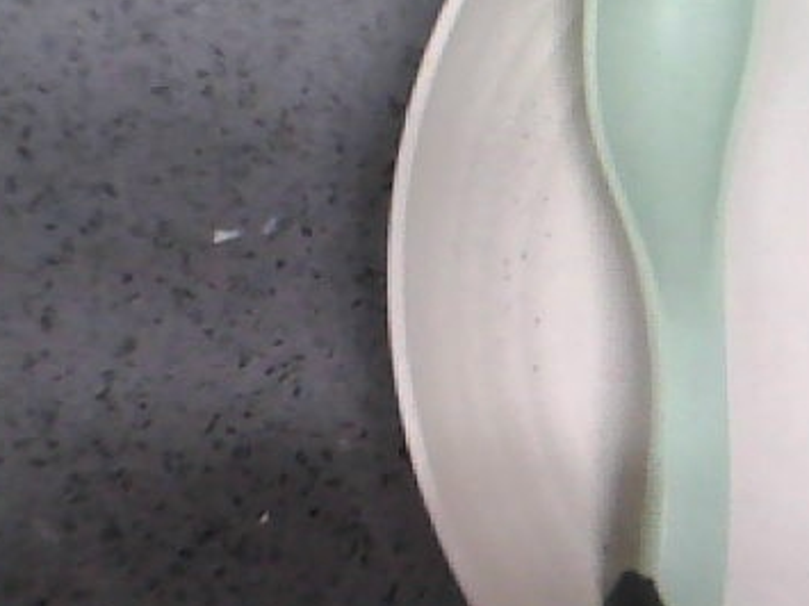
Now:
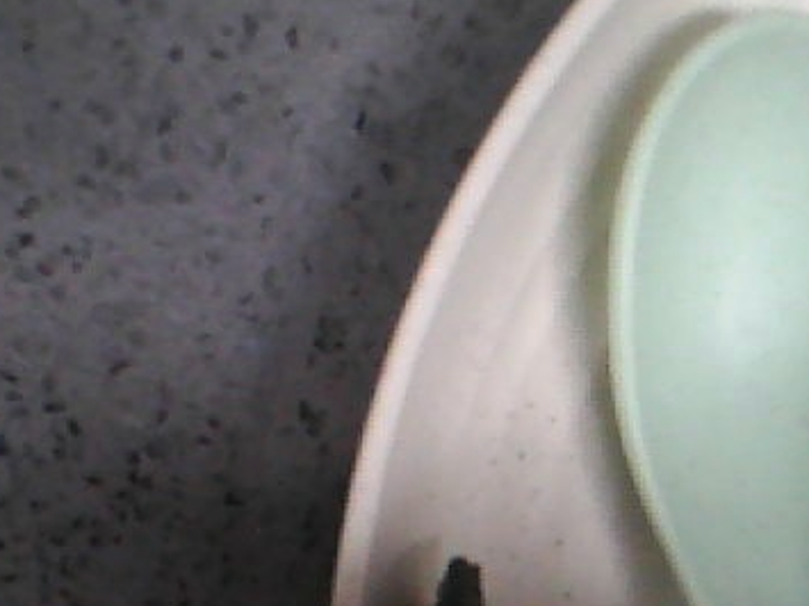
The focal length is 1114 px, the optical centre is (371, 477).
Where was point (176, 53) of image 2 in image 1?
out of view
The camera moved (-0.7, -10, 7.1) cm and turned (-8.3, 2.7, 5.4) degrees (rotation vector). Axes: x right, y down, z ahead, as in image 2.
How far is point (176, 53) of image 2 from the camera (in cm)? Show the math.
Match in image 1: out of view, so can't triangulate
Depth ~ 13.2 cm
